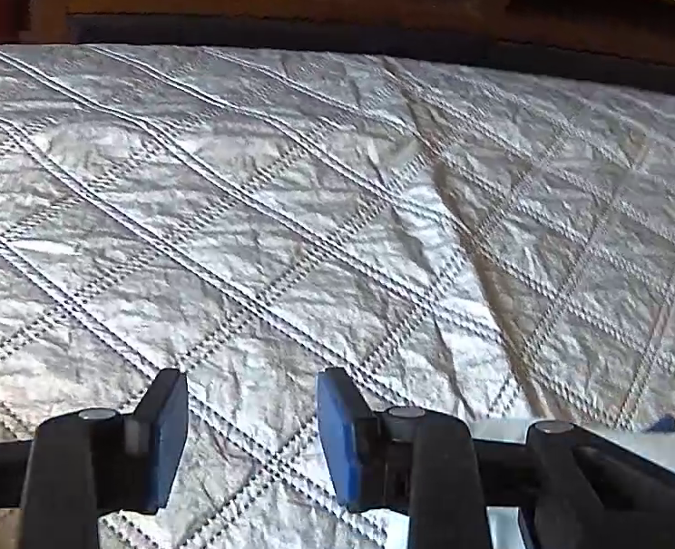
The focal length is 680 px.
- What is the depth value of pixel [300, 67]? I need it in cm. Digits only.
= 41.3
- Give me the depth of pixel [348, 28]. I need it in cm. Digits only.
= 85.7
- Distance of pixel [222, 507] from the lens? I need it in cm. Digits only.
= 20.9
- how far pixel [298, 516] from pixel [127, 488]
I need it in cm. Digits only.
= 12.0
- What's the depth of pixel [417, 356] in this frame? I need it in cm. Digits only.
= 26.8
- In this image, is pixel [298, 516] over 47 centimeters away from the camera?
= no
